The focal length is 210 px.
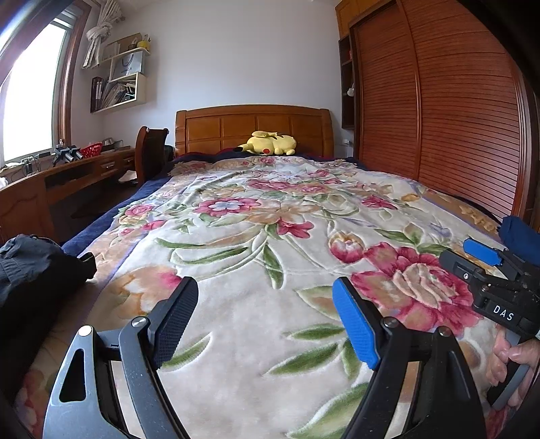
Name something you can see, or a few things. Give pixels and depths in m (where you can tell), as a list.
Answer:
- wooden headboard [253, 125]: 1.678 m
- wooden desk [51, 189]
- blue garment [520, 236]
- floral blanket [270, 216]: 0.561 m
- black garment [30, 274]
- yellow plush toy [270, 144]: 1.542 m

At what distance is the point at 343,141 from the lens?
6.247ft

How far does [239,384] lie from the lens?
0.525 feet

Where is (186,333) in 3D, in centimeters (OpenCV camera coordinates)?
(-9.4, 13.0, 21.7)

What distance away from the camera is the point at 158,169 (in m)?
1.27

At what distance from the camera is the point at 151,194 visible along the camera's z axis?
32.80 inches

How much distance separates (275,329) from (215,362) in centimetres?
8.2

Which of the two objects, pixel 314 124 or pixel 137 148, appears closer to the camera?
pixel 137 148

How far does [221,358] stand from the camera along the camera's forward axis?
0.19m

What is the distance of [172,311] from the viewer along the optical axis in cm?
8.2

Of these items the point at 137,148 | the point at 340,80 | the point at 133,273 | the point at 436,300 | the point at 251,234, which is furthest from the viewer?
the point at 340,80

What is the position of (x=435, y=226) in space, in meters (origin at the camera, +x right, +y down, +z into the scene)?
(0.517, -0.001, 0.475)

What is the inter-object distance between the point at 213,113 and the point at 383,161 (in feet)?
4.74

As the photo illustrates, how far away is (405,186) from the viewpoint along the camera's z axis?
0.73 m

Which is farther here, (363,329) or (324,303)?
(324,303)

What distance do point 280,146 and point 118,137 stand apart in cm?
161.3

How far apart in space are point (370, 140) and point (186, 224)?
149.3 cm

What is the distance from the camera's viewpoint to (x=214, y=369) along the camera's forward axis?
175 mm
